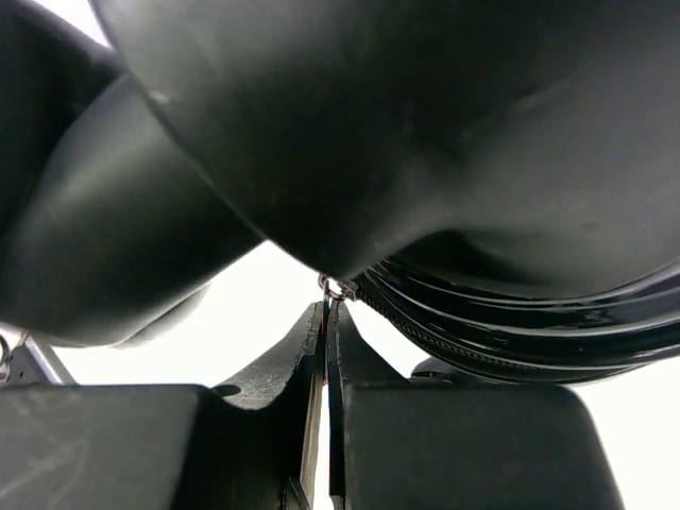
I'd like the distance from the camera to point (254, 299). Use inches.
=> I'd say 12.8 in.
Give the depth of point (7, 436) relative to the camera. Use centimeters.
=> It's 3.0 cm away.
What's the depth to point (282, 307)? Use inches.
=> The camera is 12.1 in from point (282, 307).
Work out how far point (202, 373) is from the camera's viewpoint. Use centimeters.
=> 32.9 cm from the camera.
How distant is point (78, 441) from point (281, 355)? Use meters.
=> Just about 0.066 m.
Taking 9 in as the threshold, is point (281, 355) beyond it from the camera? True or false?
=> false
